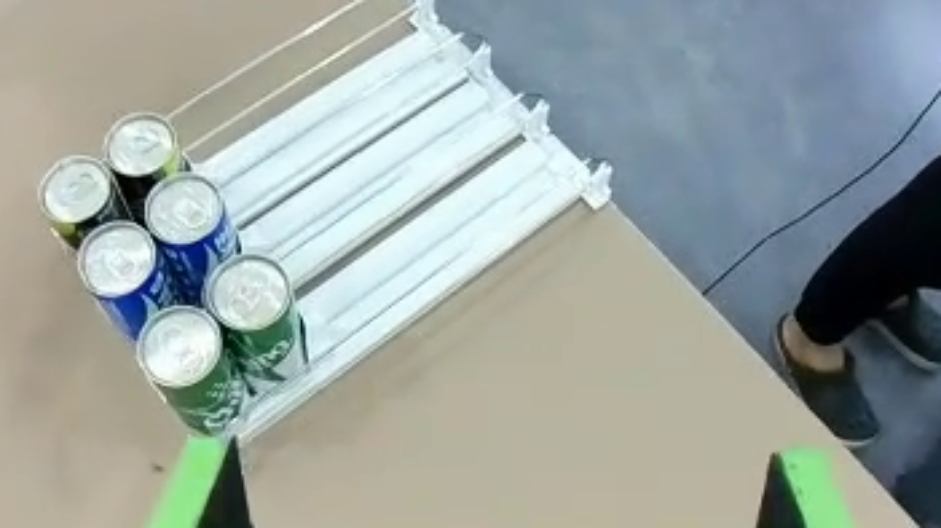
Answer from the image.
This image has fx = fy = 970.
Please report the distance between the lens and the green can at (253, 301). approximately 57.6 cm
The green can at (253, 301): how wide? approximately 4.7 cm
